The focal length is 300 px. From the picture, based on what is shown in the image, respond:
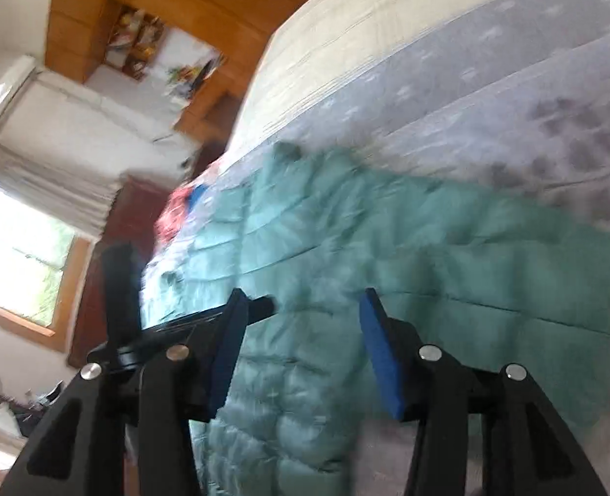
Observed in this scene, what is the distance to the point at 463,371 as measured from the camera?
7.1 centimetres

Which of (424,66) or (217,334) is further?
(424,66)

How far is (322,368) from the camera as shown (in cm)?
22.9

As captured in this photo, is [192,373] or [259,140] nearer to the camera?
[192,373]

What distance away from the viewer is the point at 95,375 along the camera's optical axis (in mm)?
64

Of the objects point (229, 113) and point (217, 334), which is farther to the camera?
point (229, 113)

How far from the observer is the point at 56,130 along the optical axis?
2.256m

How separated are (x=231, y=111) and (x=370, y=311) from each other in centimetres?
310.4

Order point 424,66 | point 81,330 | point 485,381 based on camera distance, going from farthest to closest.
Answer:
point 81,330 > point 424,66 > point 485,381

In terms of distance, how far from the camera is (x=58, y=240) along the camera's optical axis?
2.218 metres

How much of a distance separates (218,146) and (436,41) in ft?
10.867

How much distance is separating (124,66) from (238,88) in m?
1.821

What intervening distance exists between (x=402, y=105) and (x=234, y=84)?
8.619ft

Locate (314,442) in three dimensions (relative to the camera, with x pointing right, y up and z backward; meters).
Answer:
(0.008, -0.156, -0.204)

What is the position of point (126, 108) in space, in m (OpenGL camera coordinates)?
(-2.149, 1.637, -2.859)

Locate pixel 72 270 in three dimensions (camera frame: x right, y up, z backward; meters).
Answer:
(-2.225, -0.271, -2.250)

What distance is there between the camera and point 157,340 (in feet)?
0.599

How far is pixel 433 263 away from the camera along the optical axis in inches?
7.87

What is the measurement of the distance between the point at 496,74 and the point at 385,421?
0.312 meters

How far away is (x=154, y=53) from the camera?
2.664 m

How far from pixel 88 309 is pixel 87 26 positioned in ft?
9.058

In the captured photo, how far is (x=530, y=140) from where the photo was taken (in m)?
0.170

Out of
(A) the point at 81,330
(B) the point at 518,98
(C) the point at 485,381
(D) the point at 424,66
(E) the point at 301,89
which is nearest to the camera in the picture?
(C) the point at 485,381
